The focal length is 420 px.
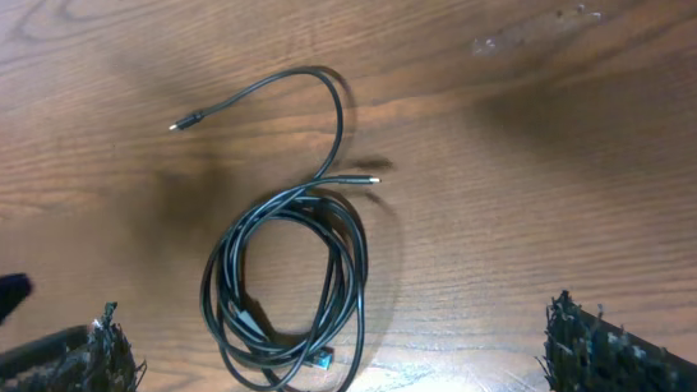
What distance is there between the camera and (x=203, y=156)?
0.381 meters

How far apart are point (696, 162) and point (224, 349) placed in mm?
352

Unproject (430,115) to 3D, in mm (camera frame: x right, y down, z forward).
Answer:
(61, -60, 314)

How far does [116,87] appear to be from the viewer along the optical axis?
0.436 m

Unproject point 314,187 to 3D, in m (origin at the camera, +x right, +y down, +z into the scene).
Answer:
(-0.028, -0.007, 0.336)

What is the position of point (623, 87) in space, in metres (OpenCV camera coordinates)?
(0.177, -0.070, 0.274)

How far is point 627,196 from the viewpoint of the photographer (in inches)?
10.39

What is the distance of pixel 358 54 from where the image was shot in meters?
0.343

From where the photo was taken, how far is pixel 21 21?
0.517 metres

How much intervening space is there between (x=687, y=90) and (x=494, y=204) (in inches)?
5.16

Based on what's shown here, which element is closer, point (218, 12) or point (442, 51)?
point (442, 51)

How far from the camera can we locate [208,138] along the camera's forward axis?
0.382 metres

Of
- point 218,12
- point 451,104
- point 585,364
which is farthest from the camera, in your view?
point 218,12

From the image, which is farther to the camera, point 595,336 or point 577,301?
point 577,301

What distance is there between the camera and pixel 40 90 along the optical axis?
481 mm

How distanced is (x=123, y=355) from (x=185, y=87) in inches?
14.22

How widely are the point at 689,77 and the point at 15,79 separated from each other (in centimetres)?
67.8

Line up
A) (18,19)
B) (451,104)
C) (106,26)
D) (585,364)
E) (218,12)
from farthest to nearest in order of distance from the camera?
(18,19) → (106,26) → (218,12) → (451,104) → (585,364)

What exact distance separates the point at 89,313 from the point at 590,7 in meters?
0.502

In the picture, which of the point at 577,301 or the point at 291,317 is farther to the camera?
the point at 291,317

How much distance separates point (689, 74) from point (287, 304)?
0.311 m

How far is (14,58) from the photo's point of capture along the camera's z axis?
0.510 m

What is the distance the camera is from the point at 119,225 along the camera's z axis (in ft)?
1.323
